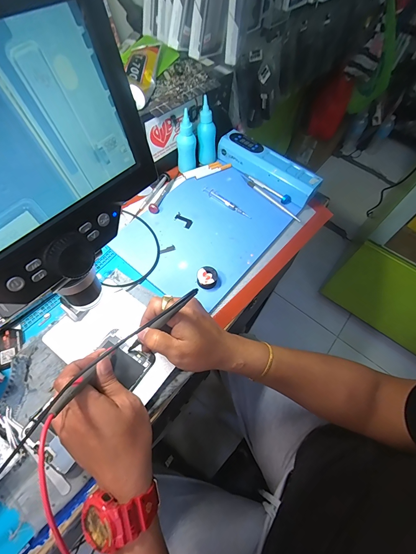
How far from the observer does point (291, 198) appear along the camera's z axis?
527mm

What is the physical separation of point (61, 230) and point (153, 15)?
0.565 metres

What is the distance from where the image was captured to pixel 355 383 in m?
0.389

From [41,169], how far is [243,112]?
79.2 cm

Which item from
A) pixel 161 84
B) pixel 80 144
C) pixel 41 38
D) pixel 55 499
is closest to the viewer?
pixel 41 38

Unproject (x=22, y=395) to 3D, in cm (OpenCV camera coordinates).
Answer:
(-23.3, 14.8, 34.6)

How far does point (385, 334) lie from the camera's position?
1.276 m

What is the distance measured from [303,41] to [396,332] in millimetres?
1149

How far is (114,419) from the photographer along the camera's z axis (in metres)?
0.267

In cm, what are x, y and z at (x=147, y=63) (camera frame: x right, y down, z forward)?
(-9.9, -34.8, 45.1)

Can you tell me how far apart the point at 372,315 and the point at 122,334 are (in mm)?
1187

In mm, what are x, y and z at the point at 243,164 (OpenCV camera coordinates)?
(70, -223, 550)

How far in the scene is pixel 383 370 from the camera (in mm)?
1264

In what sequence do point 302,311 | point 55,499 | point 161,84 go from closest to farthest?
point 55,499
point 161,84
point 302,311

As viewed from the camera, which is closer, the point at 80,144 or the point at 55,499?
the point at 80,144

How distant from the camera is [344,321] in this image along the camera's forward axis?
1.302 metres

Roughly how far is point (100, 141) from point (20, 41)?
5.6cm

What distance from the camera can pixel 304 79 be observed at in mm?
1027

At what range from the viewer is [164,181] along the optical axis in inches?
20.88

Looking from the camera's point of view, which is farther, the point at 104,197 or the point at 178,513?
the point at 178,513

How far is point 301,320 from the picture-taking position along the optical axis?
4.325ft

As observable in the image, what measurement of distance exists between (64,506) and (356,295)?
1203 mm

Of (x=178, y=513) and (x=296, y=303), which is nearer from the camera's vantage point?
(x=178, y=513)
